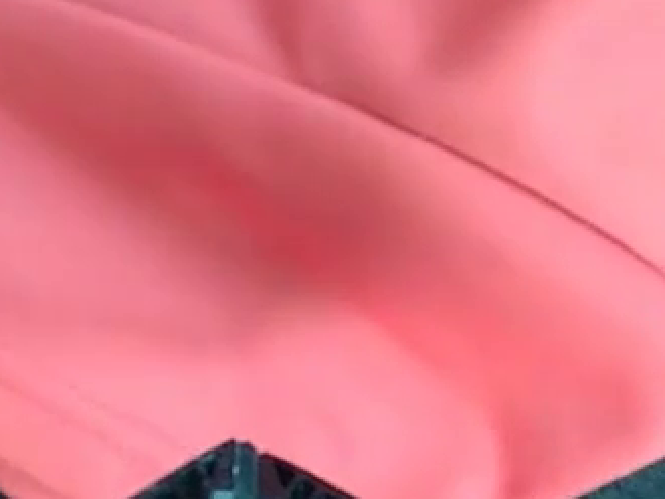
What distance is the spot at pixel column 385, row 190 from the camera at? ~13.8 cm
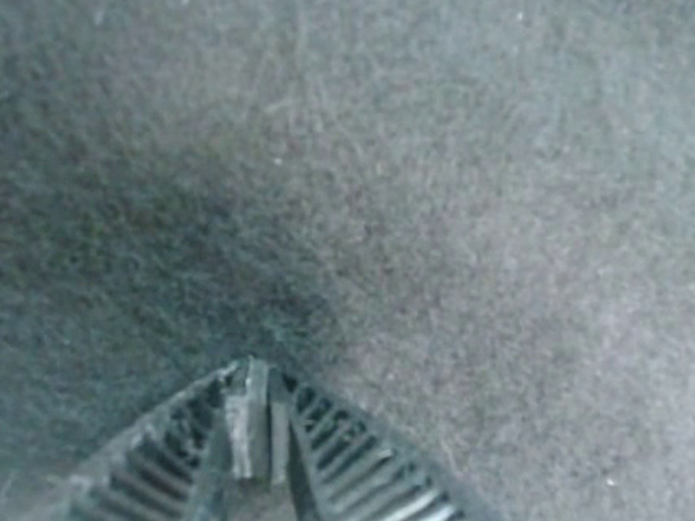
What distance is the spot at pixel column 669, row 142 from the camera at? ~13.7 cm
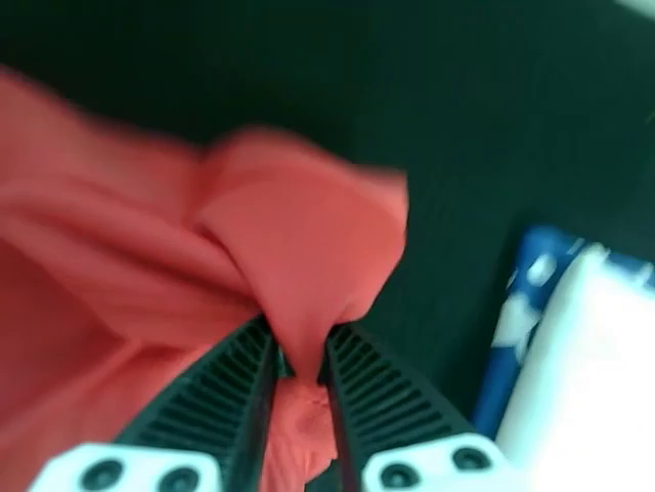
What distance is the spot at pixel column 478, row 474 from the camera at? ~7.5 cm
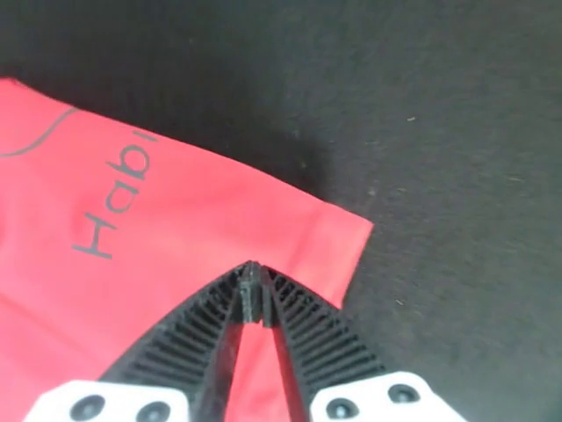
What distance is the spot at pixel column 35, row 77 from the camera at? ~17.6 cm
